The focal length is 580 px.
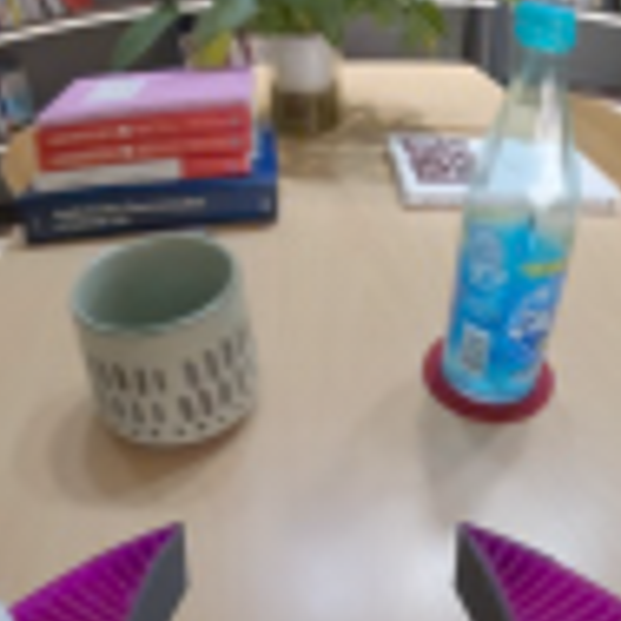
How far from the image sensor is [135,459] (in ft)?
1.049

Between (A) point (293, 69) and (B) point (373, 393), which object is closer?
(B) point (373, 393)

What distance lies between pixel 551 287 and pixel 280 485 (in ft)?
0.594

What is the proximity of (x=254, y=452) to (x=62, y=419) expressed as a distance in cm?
13.0

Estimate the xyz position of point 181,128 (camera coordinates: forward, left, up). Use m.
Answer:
(0.490, 0.115, 0.162)

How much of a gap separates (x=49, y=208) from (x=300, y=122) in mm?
357

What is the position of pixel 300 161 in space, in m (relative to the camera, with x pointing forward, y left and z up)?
(0.669, 0.012, 0.176)

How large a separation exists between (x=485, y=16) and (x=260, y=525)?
2047 mm

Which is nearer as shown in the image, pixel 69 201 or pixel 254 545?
pixel 254 545

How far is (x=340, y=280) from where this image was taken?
46.4 cm

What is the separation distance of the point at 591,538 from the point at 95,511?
0.880 ft

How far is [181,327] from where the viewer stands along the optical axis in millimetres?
271

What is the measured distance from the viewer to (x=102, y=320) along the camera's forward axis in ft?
1.078

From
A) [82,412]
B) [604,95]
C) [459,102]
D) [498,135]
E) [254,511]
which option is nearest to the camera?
[498,135]

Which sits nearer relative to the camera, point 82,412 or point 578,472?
point 578,472

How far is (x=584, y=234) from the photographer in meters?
0.519

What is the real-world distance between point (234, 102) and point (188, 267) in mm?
213

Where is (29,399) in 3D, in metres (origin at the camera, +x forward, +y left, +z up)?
(0.359, 0.192, -0.061)

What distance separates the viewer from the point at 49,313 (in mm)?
437

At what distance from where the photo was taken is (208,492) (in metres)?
0.302

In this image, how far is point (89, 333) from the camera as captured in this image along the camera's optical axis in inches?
10.80

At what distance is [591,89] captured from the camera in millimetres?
2100

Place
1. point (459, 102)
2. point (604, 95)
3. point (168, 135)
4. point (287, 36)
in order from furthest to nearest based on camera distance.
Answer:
point (604, 95) → point (459, 102) → point (287, 36) → point (168, 135)
